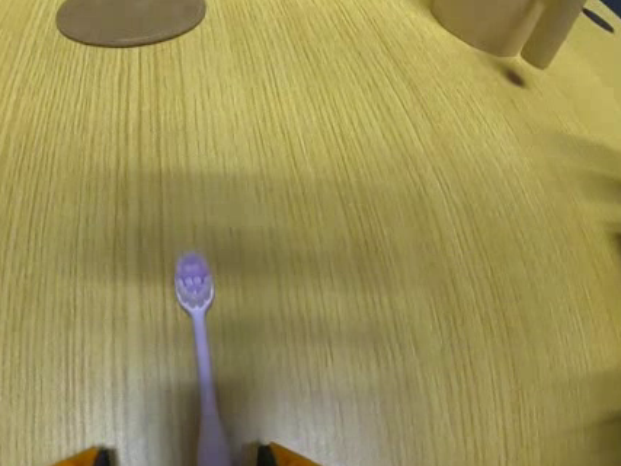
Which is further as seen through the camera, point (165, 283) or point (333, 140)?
point (333, 140)

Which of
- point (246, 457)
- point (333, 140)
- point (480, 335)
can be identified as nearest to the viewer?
point (246, 457)

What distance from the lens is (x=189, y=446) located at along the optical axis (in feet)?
0.455

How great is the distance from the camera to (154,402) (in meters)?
0.143

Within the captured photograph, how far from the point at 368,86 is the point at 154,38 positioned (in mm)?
124

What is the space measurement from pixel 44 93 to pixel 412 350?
0.721 ft

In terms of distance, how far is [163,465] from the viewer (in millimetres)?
133

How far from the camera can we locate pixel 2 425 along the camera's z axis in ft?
0.400

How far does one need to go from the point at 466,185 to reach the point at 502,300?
0.224 feet

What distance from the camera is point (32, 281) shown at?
0.151m

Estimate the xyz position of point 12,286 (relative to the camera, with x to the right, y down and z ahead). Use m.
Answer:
(-0.112, 0.022, 0.147)

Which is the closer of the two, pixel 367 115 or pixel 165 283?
pixel 165 283

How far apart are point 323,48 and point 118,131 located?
0.138 meters

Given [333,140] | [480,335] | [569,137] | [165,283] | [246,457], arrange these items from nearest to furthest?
1. [246,457]
2. [165,283]
3. [480,335]
4. [333,140]
5. [569,137]

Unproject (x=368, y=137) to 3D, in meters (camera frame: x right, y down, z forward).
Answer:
(0.031, -0.054, 0.229)

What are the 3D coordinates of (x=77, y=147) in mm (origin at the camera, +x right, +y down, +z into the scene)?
(-102, -46, 185)

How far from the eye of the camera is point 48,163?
0.177 meters

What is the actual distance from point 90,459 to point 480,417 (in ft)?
0.498

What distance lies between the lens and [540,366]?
0.191 meters

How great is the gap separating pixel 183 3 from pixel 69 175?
0.162 m

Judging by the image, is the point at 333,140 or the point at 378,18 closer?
the point at 333,140

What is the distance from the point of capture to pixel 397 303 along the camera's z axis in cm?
18.6

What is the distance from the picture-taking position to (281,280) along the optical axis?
17.8cm
